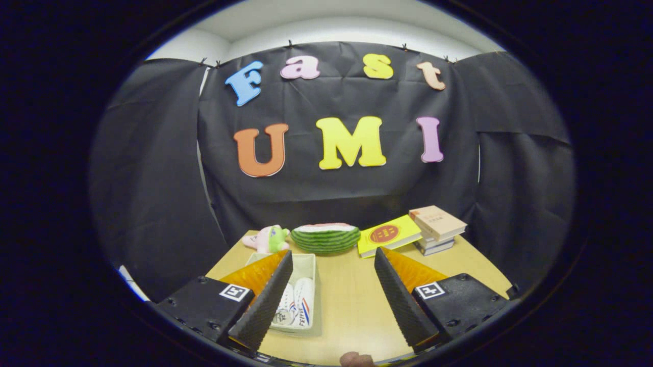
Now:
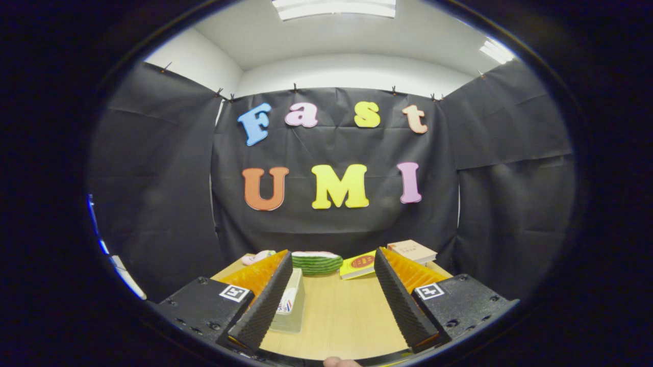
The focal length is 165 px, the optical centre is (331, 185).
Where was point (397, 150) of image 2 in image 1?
[415, 104]
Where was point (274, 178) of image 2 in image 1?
[271, 137]
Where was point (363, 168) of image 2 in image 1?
[378, 121]
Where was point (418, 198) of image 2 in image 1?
[440, 157]
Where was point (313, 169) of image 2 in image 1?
[318, 123]
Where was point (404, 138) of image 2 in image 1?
[421, 93]
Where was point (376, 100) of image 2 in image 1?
[386, 54]
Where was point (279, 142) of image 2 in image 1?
[275, 97]
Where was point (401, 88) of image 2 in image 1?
[412, 47]
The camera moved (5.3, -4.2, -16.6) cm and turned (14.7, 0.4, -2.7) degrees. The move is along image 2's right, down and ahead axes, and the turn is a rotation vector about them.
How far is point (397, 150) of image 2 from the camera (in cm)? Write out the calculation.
In image 1: (415, 104)
Lens distortion: too large to triangulate
Depth: about 103.2 cm
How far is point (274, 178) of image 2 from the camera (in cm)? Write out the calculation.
In image 1: (271, 137)
Lens distortion: too large to triangulate
Depth: about 104.7 cm
